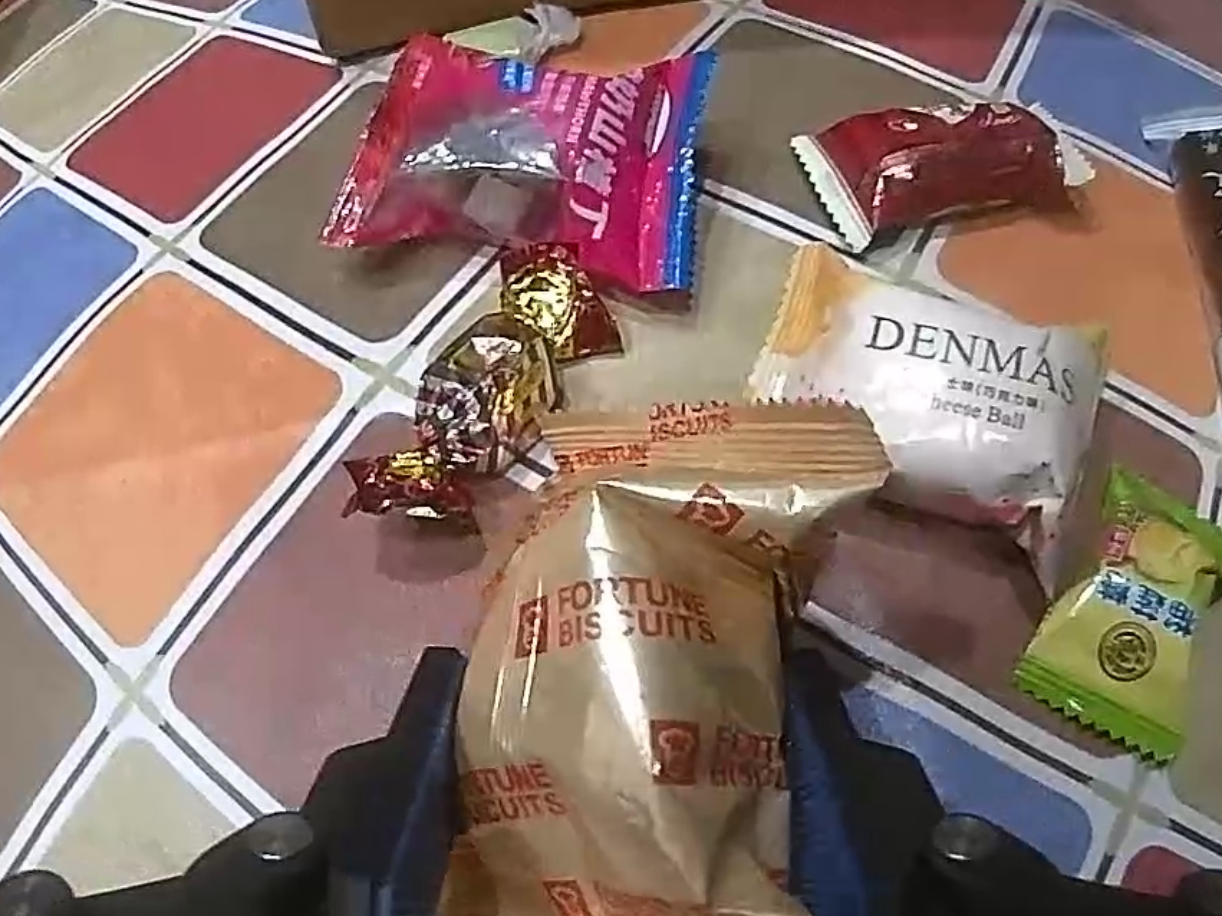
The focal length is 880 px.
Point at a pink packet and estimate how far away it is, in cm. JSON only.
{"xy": [474, 144], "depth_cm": 16.1}
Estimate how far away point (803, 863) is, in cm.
8.9
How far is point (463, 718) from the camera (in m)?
0.102
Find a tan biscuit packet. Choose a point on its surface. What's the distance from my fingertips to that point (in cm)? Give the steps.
Where the fingertips would meet: at (618, 678), depth ≈ 13.1 cm
Tan biscuit packet: at (618, 714), depth ≈ 9.0 cm
Ahead = object depth - fingertip depth = 9.0 - 13.1 = -4.1 cm
Right of the fingertips ≈ 0.0 cm
Down from the fingertips ≈ -0.7 cm
Distance = √(ahead² + right² + down²) = √((-4.1)² + 0.0² + (-0.7)²) = 4.2 cm
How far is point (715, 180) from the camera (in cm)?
18.7
